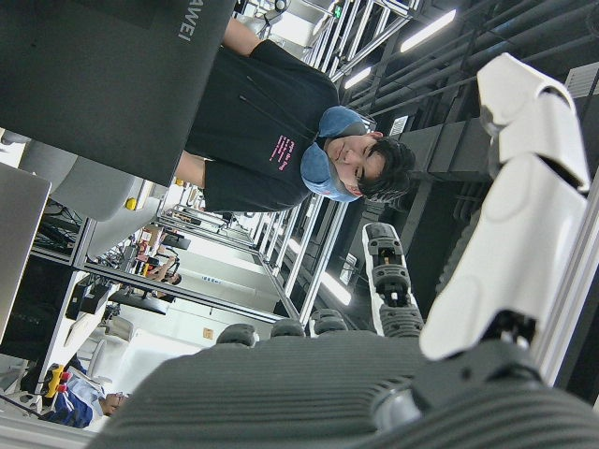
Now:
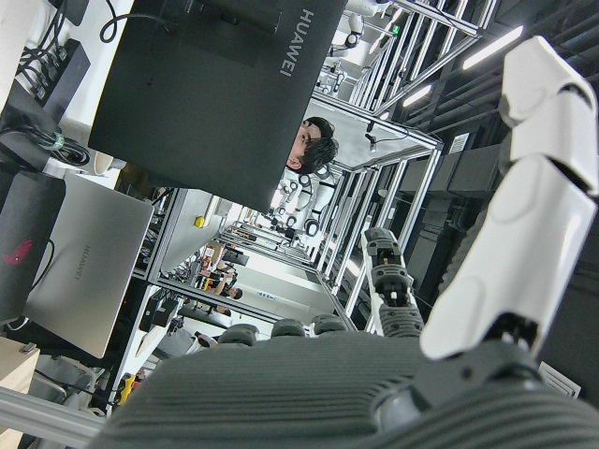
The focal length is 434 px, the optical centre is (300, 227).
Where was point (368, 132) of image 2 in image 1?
hidden
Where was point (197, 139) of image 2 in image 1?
[90, 107]
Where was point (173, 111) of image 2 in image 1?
[61, 76]
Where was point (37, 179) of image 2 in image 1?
out of view
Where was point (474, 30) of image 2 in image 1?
[405, 10]
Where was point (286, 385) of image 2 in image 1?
on the gripper
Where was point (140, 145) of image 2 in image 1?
[26, 113]
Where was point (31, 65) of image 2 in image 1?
out of view
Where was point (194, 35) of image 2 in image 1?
out of view
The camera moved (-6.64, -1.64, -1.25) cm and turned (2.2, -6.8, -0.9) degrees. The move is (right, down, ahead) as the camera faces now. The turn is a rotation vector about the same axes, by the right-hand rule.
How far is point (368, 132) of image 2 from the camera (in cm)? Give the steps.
In image 1: hidden, so can't triangulate
Depth by eye ≈ 231.2 cm
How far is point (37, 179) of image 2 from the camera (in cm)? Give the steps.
In image 1: out of view, so can't triangulate
Depth by eye ≈ 69.8 cm
